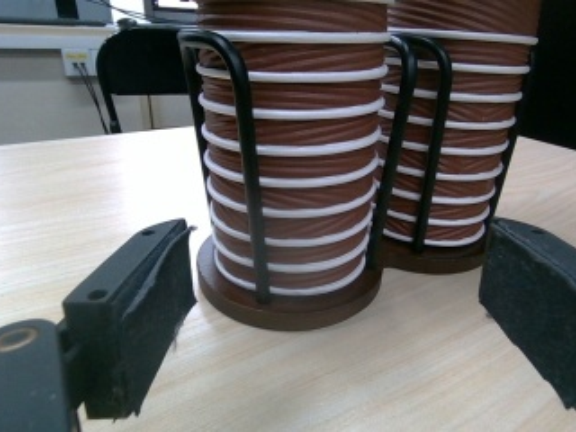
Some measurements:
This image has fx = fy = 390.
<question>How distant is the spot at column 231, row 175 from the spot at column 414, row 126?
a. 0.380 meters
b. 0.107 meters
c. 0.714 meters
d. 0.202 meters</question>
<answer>b</answer>
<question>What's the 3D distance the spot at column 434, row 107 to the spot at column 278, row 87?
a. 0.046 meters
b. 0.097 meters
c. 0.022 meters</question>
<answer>b</answer>
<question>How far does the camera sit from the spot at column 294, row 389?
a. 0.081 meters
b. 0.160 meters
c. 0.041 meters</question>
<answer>b</answer>
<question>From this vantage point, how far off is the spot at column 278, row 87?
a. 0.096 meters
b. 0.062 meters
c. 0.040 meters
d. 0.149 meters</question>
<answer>d</answer>
